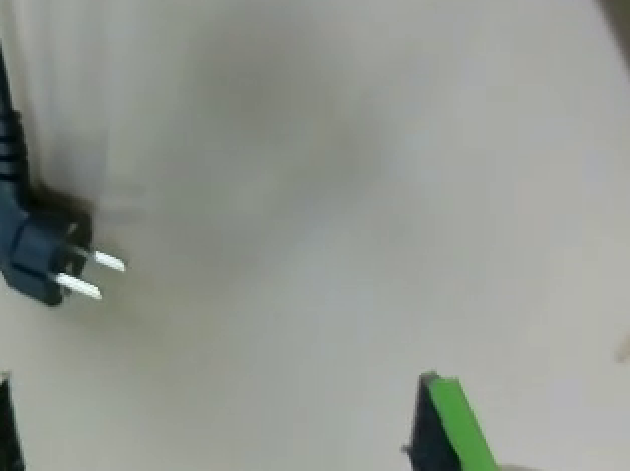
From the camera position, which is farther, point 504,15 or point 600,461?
point 600,461

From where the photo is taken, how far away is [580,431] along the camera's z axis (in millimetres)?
316

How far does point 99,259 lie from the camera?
262 mm

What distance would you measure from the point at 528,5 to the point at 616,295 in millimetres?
128

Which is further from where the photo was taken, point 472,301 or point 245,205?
point 472,301

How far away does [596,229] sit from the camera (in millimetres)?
289

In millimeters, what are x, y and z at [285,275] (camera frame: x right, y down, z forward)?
(-11, 15, 277)

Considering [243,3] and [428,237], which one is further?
[428,237]

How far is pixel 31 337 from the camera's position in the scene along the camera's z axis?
0.270 meters

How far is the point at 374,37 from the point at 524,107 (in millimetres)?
65

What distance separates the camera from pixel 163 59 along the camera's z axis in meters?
0.250

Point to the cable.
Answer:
[27, 239]

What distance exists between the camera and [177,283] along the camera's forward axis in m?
0.272

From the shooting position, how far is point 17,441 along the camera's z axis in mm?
129

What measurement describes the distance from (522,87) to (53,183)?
18.2 cm

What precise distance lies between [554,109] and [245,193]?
0.125 meters

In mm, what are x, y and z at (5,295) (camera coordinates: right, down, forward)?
(-120, 25, 264)

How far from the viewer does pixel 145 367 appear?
0.279 m
